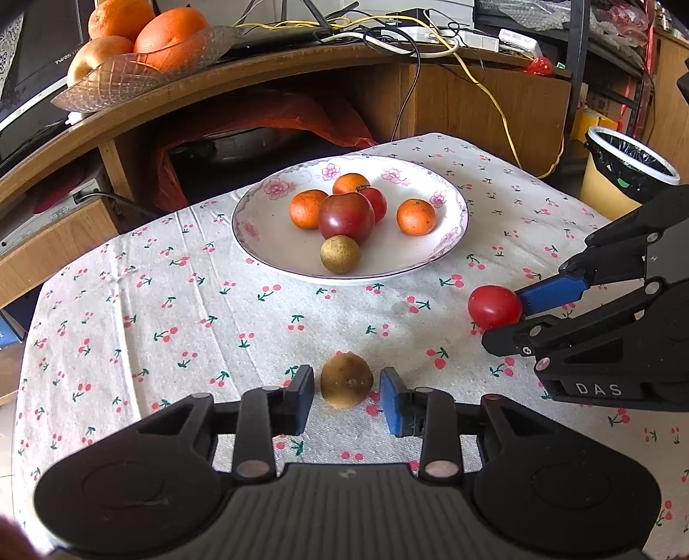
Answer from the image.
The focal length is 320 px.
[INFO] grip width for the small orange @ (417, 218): 3.1 cm
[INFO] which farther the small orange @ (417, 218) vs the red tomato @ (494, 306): the small orange
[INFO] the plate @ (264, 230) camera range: 24.8 cm
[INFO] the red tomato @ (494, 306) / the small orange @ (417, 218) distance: 9.2 cm
